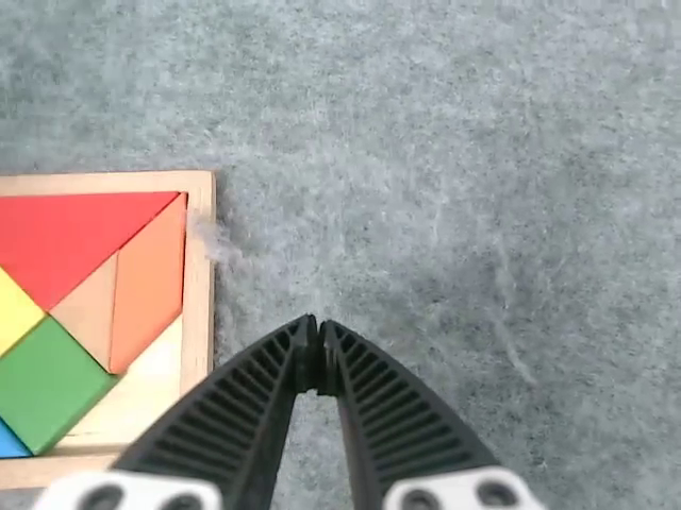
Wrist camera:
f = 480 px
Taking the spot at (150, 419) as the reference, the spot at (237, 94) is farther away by 43 mm.
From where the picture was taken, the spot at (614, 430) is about 187 mm away.
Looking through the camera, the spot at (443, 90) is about 232 mm away.
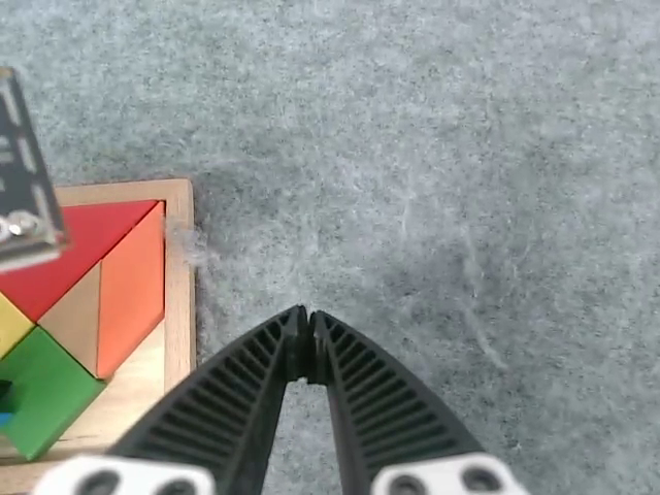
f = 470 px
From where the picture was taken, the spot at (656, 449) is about 184 mm away.
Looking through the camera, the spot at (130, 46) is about 245 mm away.
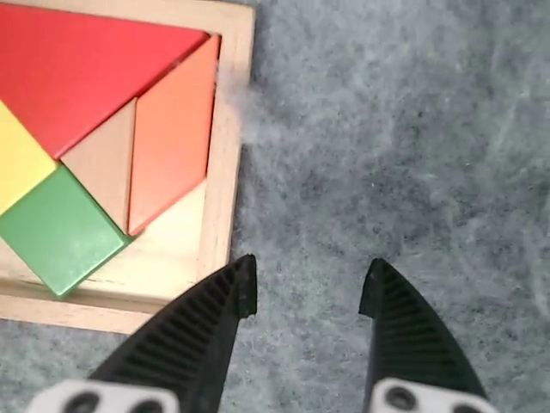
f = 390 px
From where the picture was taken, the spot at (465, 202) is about 152 mm away.
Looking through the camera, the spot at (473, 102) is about 146 mm away.
